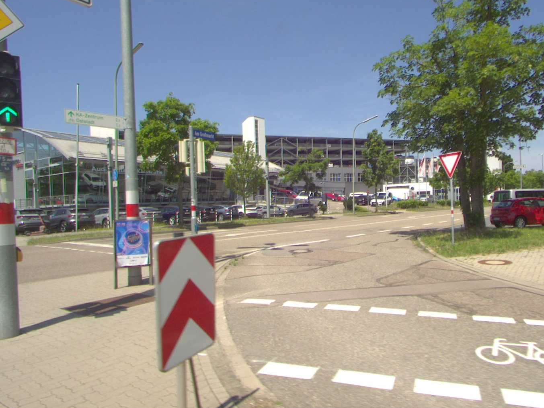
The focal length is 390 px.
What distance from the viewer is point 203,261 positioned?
1108 cm

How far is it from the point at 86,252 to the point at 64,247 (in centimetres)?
267

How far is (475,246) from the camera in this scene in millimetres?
11007

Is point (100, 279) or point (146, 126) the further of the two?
point (146, 126)

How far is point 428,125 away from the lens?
17363mm

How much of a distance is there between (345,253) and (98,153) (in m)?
38.4

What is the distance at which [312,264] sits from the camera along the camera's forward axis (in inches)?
394

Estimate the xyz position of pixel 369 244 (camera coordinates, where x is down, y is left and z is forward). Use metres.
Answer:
(1.46, -3.64, 14.43)

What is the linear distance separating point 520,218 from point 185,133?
813 inches

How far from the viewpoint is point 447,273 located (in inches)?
328

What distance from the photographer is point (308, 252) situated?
39.8ft

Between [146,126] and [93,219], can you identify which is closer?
[146,126]

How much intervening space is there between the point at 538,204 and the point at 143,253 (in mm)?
17637

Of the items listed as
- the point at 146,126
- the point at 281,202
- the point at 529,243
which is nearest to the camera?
the point at 529,243

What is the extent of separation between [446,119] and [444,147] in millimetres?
1153

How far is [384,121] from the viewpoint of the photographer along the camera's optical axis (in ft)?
53.2

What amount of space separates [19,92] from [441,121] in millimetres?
13743

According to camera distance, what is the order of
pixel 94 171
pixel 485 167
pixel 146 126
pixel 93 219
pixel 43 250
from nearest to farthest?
pixel 485 167
pixel 43 250
pixel 146 126
pixel 93 219
pixel 94 171

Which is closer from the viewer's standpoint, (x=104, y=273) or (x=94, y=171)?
(x=104, y=273)

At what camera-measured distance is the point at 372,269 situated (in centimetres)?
902

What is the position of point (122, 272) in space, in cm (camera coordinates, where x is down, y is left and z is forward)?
(154, 346, 970)

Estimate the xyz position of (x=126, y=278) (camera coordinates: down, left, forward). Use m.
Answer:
(1.52, 3.02, 8.71)

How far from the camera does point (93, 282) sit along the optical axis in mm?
8470
